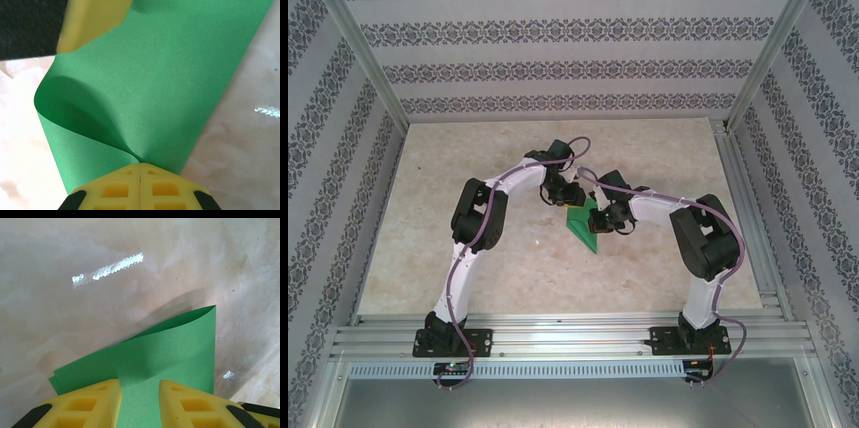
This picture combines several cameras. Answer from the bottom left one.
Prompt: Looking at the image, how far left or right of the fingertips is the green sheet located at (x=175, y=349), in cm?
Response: Right 2.2 centimeters.

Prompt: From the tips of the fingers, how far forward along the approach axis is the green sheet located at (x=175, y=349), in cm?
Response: Roughly 1.7 centimeters.

